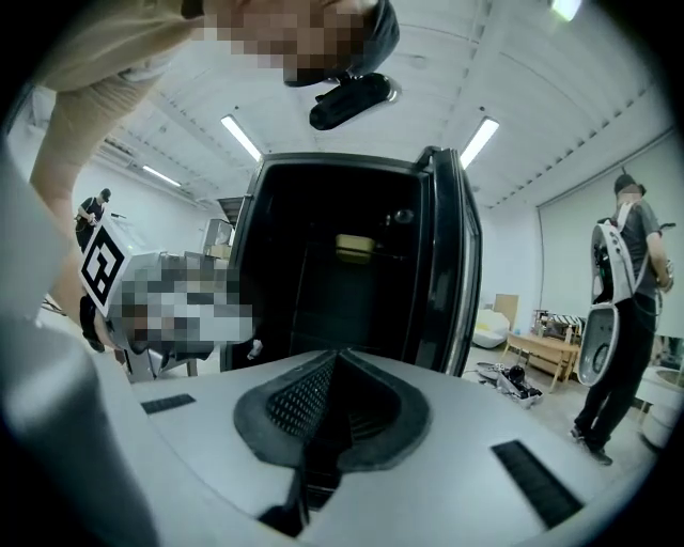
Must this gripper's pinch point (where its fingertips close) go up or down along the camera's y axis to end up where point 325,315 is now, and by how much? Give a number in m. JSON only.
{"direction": "down", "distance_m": 0.103}

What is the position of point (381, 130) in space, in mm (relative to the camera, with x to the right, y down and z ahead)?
(577, -2007, 1832)

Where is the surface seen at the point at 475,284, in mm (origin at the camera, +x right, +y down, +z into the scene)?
(423, 43, 419)

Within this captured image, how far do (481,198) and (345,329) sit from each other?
4098 millimetres

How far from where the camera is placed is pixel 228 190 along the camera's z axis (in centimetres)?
416.4

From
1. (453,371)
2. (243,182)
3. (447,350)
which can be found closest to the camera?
(447,350)

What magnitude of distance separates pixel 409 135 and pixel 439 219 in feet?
8.465

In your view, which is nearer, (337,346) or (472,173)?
(337,346)

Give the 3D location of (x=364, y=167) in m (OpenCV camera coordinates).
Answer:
(0.047, -0.201, 0.278)

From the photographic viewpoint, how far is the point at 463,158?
60.30 inches

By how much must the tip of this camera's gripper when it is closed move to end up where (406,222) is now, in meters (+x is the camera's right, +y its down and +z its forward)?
(0.141, -0.151, 0.200)

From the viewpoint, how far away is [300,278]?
0.570 meters

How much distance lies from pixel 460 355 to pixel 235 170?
4745 mm

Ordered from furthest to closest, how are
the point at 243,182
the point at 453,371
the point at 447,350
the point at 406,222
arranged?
the point at 243,182
the point at 453,371
the point at 406,222
the point at 447,350

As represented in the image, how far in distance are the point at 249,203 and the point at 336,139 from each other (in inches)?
105.57

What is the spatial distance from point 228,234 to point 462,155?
20.255ft

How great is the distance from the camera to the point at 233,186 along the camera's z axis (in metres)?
3.892

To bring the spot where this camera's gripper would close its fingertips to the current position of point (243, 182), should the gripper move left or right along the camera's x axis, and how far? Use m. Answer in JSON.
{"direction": "left", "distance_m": 2.648}

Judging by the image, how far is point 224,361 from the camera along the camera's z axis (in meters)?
0.280

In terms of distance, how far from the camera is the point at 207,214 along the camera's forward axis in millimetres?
5165

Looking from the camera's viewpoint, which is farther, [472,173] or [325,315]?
[472,173]

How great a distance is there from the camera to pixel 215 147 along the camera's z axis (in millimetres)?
2197

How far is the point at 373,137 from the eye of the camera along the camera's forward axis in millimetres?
1984

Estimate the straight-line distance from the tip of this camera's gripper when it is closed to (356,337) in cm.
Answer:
45.7

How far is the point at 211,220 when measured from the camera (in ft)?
14.054

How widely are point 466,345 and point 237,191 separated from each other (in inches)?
234.08

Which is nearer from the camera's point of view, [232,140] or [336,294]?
[336,294]
